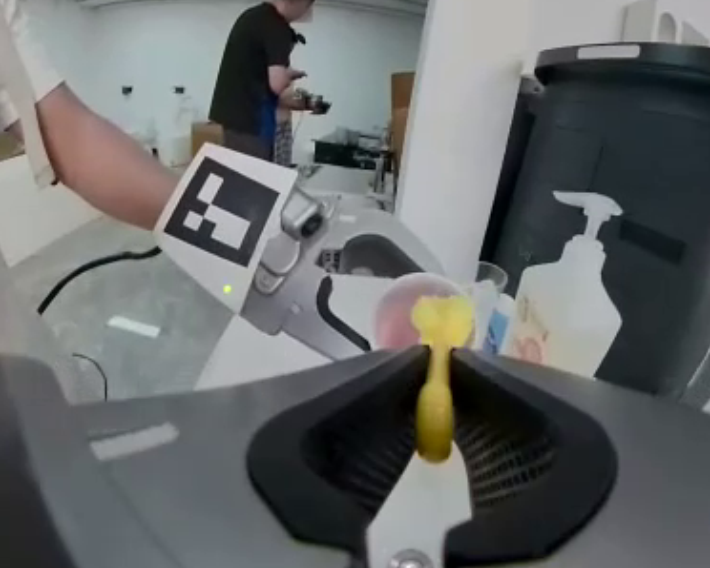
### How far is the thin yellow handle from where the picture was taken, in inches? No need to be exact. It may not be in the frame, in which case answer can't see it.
It's roughly 4 inches from the lens.

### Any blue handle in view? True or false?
false

